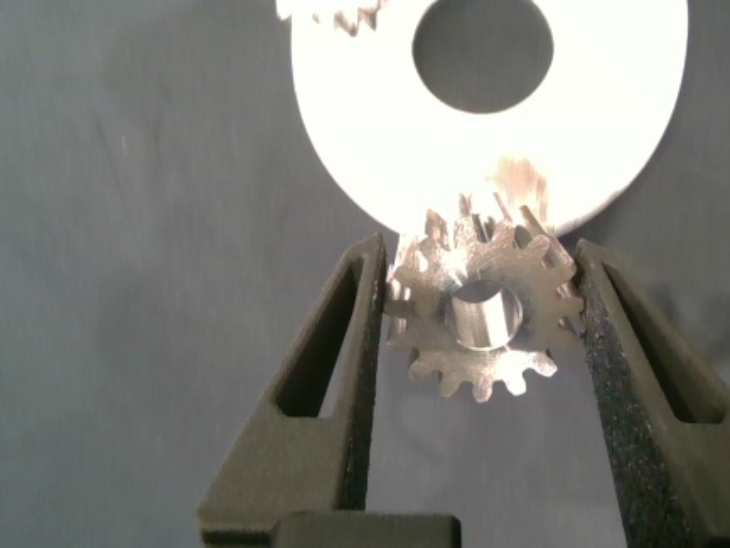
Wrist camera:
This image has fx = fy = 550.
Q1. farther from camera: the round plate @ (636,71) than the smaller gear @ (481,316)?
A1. Yes.

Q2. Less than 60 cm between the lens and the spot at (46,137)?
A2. Yes.

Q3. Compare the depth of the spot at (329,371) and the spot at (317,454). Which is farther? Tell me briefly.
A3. The spot at (329,371), I'd say.

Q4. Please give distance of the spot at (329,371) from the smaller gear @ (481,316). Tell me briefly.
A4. roughly 3.9 cm

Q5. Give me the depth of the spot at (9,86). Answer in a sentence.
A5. I'd estimate 24.0 cm.

